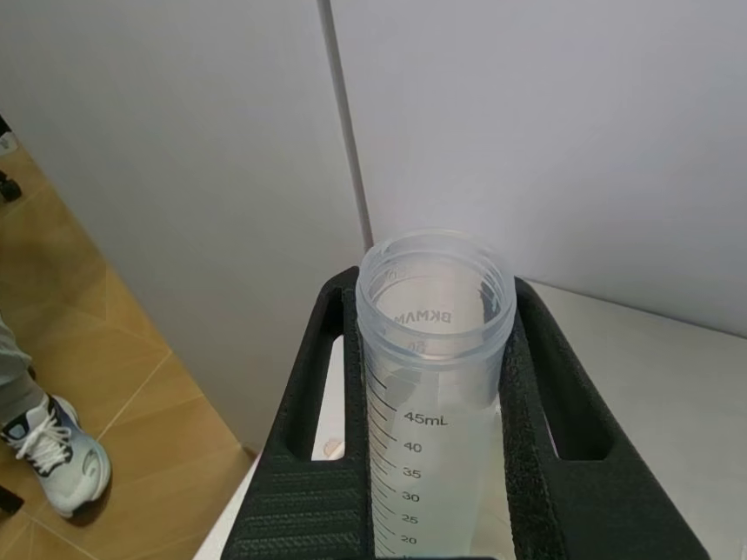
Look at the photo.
1. How long would the white sneaker at (61,451) be if I held it up to a ruler? Answer in a sentence.
The overall length of the white sneaker at (61,451) works out to 8.9 inches.
2. What's the depth of the white sneaker at (61,451) in this frame? Answer in a sentence.
The white sneaker at (61,451) sits 44.2 inches from the camera.
